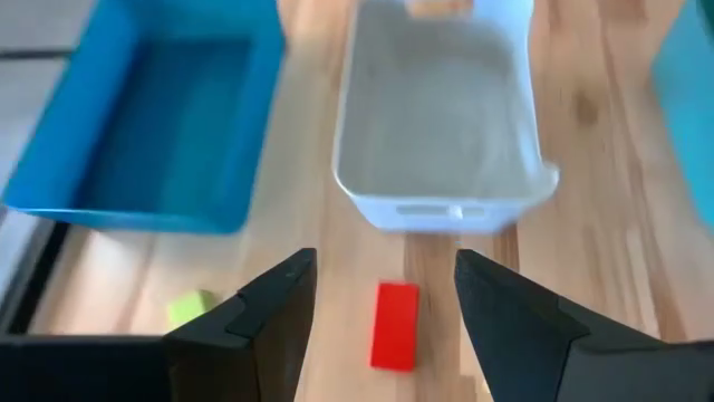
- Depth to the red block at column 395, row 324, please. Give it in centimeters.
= 25.7
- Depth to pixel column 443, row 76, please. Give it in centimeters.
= 34.3
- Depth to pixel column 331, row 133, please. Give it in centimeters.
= 34.3
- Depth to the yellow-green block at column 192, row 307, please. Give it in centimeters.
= 28.5
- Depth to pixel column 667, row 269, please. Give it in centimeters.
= 25.8
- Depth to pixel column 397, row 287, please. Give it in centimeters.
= 26.7
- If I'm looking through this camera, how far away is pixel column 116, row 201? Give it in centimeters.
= 34.3
